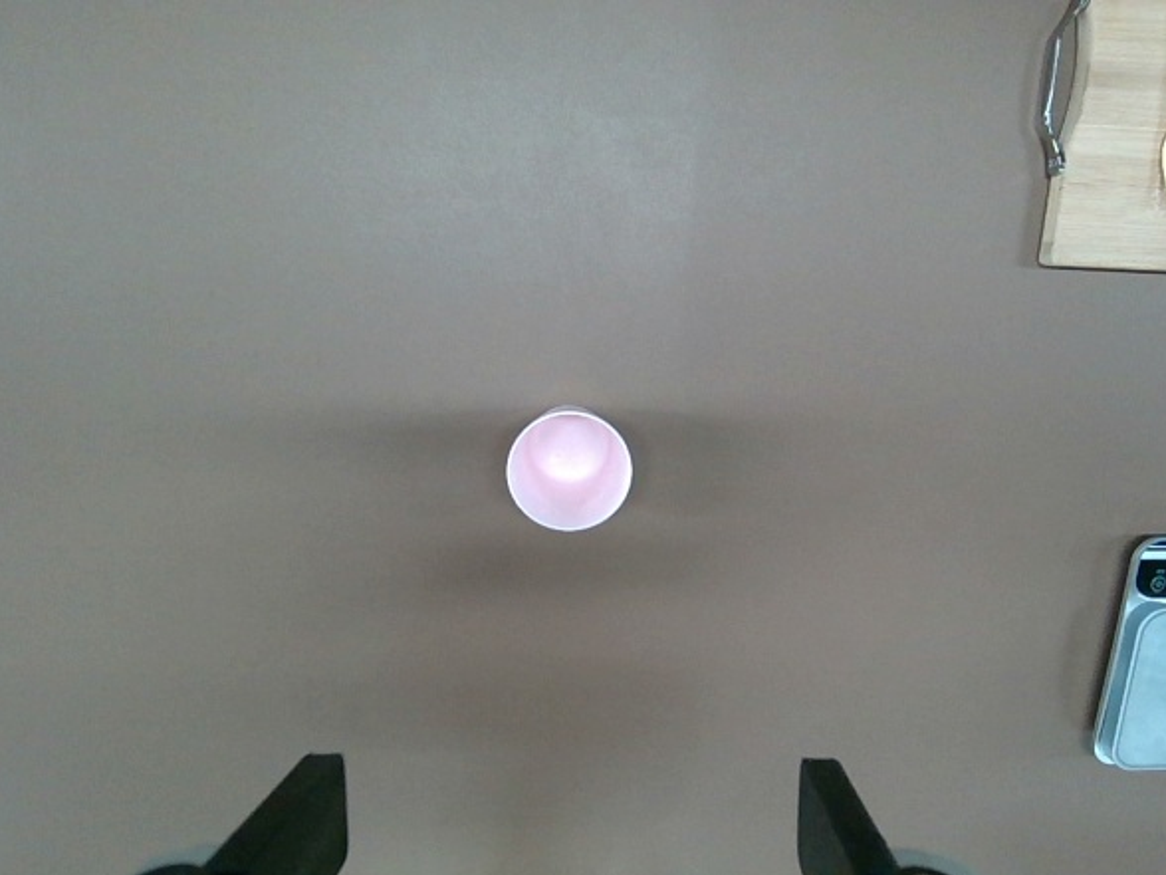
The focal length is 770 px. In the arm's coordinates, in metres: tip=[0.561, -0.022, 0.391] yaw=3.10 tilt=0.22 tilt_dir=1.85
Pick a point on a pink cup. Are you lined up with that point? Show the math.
Pink cup: pixel (568, 471)
Going straight down, the gripper lands at: (568, 411)
Error right in the picture ≈ -0.003 m
Error up in the picture ≈ -0.044 m
Picture right, in the arm's axes = (cos(yaw), sin(yaw)) = (cos(3.10), sin(3.10)) = (-0.999, 0.042)
Picture up, in the arm's axes = (-sin(yaw), cos(yaw)) = (-0.042, -0.999)
Move = error right × picture right + error up × picture up = -0.003 × (-0.999, 0.042) + (-0.044) × (-0.042, -0.999) = (0.005, 0.044) m
Target = tip + move = (0.561, -0.022) + (0.005, 0.044) = (0.566, 0.022) m
Distance to move = √(0.005² + 0.044²) = 0.044 m
Lined up (within 0.02 m)? 0.044 ≥ 0.02, so no
